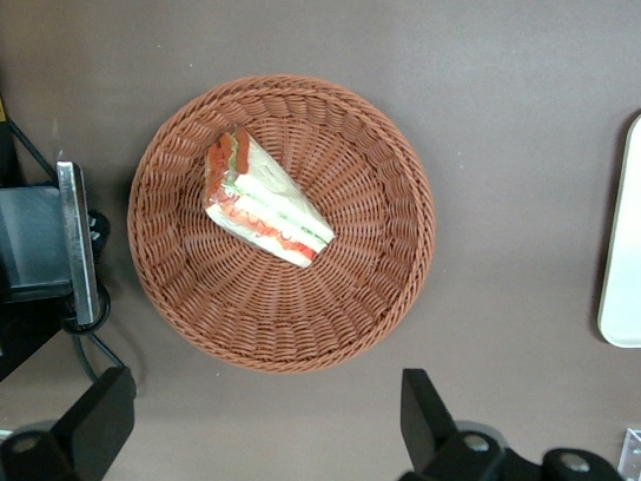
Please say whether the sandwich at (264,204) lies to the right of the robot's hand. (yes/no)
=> no
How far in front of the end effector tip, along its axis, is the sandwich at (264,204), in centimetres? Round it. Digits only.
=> 22
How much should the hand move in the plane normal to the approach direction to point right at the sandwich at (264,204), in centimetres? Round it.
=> left by 2, up by 4
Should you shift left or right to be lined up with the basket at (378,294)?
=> right
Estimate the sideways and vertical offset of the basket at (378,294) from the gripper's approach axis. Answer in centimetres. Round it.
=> right by 9, down by 7
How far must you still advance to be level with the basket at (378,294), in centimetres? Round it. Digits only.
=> 30
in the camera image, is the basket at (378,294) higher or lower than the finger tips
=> higher
